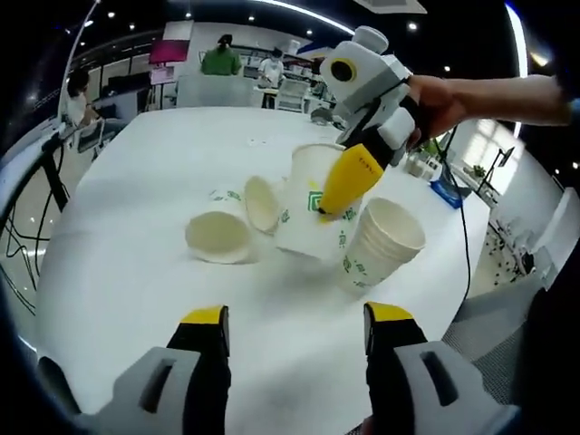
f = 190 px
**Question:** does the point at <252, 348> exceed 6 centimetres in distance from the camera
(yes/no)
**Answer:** yes

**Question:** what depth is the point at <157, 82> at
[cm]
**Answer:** about 154.2 centimetres

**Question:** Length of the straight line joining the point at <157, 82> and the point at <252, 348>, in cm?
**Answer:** about 294.8 centimetres

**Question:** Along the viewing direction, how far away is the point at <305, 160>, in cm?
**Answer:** about 14.3 centimetres

